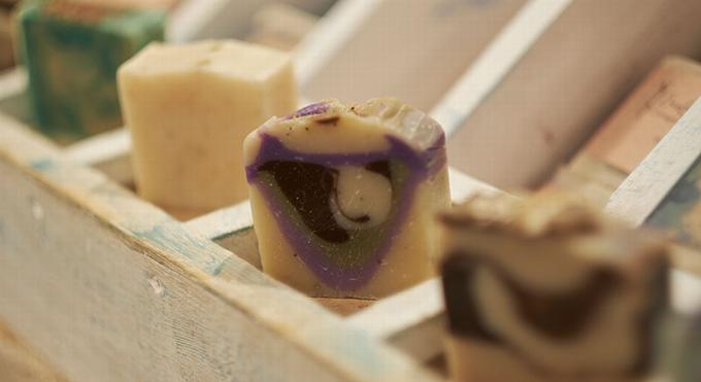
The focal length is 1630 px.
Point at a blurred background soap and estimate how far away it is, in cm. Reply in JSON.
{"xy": [199, 118], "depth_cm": 63.8}
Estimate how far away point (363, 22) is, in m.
0.75
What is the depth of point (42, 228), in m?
0.65
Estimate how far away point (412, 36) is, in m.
0.74
